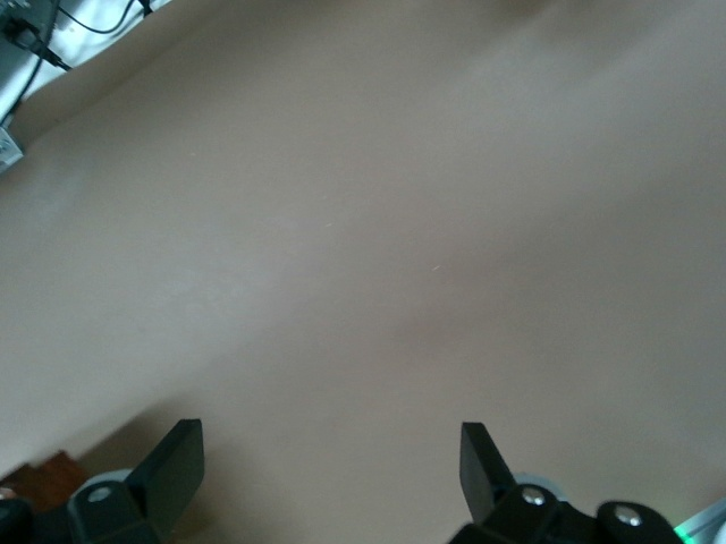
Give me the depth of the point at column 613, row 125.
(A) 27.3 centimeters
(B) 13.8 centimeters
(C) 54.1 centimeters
C
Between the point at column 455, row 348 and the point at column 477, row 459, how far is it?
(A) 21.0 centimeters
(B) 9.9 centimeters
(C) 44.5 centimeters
C
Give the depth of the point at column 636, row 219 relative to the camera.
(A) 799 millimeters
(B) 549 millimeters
B
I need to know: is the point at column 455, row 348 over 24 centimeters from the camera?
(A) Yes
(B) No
A
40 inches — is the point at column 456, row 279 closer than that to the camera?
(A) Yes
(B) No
A
